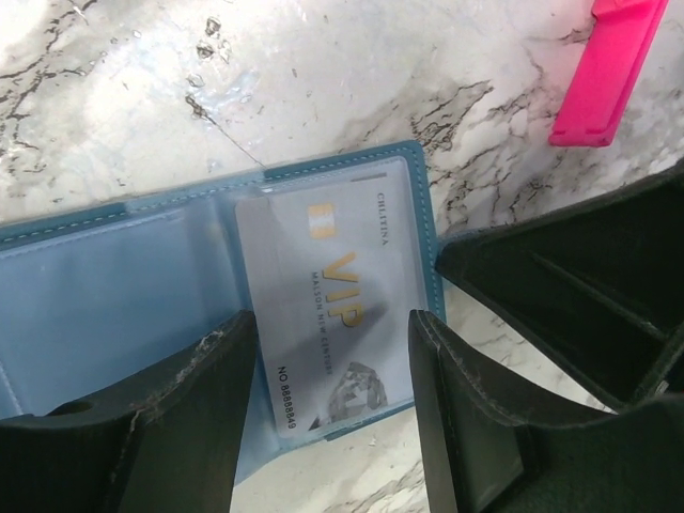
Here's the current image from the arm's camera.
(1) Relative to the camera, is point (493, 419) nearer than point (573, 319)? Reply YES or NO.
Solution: YES.
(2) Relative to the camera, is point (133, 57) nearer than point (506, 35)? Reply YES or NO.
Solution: YES.
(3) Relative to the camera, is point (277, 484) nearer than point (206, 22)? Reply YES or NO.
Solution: NO.
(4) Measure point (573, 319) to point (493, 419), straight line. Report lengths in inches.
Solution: About 3.4 in.
